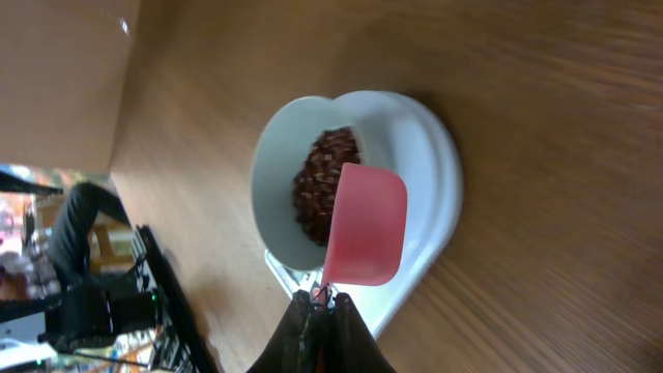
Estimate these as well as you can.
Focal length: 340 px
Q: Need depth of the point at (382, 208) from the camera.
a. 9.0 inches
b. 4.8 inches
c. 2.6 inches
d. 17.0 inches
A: b.
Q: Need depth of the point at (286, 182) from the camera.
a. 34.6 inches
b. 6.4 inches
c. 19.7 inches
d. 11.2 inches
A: d.
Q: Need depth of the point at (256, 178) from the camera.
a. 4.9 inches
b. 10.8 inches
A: b.
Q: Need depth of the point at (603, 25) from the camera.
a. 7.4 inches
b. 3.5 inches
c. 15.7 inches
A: a.
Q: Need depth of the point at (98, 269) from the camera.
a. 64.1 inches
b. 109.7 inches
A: a.
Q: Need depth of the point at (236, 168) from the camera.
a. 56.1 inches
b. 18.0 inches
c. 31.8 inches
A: b.
